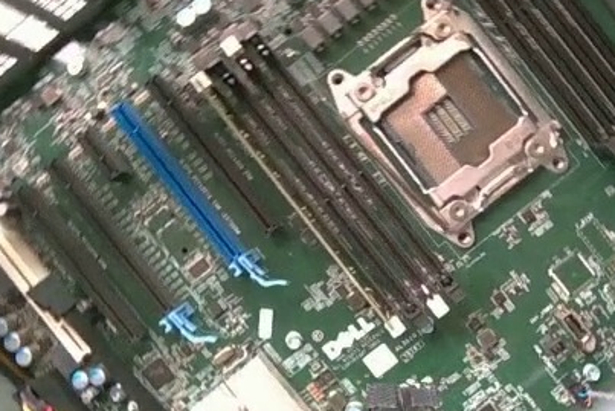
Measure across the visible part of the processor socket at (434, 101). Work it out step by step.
Physical span ≈ 8.3 cm
Opposite edges: (392, 49), (506, 191)
Span in pixels = √((506 - 392)² + (191 - 49)²) = 182 px
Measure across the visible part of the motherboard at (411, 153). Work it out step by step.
Physical span ≈ 30.4 cm
Opposite edges: (87, 405), (603, 5)
Span in pixels = √((603 - 87)² + (405 - 5)²) = 653 px
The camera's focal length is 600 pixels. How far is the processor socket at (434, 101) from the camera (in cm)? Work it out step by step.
Distance from the camera = focal length × physical span / span in pixels = 600 × 8.3 / 182 = 27.4 cm
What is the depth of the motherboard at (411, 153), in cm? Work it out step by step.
Distance from the camera = focal length × physical span / span in pixels = 600 × 30.4 / 653 = 27.9 cm
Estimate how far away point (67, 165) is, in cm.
28.2
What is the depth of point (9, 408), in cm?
27.1
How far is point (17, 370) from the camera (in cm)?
28.2
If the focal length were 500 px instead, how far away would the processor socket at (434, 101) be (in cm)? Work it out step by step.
Distance from the camera = focal length × physical span / span in pixels = 500 × 8.3 / 182 = 22.8 cm
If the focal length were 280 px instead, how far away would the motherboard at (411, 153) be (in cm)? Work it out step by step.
Distance from the camera = focal length × physical span / span in pixels = 280 × 30.4 / 653 = 13.0 cm
